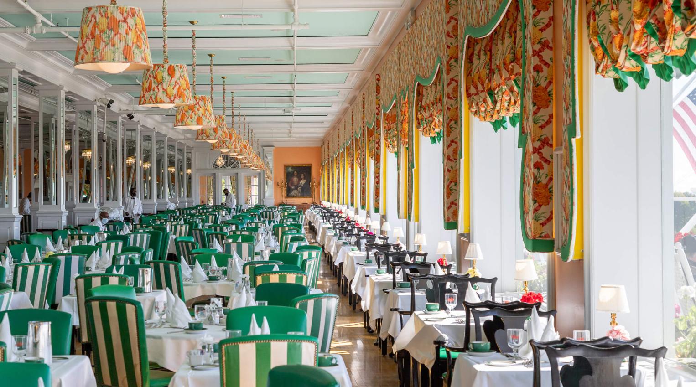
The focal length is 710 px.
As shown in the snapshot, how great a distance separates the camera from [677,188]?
14.0 feet

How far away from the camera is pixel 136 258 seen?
817 centimetres

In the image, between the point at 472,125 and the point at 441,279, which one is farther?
the point at 472,125

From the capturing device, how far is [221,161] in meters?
33.0

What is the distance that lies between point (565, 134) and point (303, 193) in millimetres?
30915

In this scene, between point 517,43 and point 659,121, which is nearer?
point 659,121

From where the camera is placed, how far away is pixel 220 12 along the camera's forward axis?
9.98m

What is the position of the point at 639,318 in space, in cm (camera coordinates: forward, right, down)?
(436, 179, 77)

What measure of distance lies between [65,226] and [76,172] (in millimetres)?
1490

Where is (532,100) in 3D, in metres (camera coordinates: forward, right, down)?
(4.79, 1.24, -0.63)

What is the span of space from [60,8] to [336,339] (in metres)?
5.87

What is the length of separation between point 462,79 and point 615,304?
357cm

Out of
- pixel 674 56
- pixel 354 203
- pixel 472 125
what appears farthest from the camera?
pixel 354 203

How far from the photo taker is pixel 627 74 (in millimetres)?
3777

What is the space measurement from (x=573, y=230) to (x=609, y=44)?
3.82 feet

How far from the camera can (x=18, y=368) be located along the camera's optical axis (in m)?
2.74

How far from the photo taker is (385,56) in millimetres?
13281

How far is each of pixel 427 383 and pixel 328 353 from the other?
171 cm

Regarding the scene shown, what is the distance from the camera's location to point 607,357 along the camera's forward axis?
303 centimetres

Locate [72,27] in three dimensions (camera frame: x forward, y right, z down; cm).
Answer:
(1041, -404, -244)

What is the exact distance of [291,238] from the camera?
33.9 feet

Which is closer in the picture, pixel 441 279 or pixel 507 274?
pixel 441 279

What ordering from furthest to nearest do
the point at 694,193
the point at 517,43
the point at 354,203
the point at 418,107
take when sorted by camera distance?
1. the point at 354,203
2. the point at 418,107
3. the point at 517,43
4. the point at 694,193
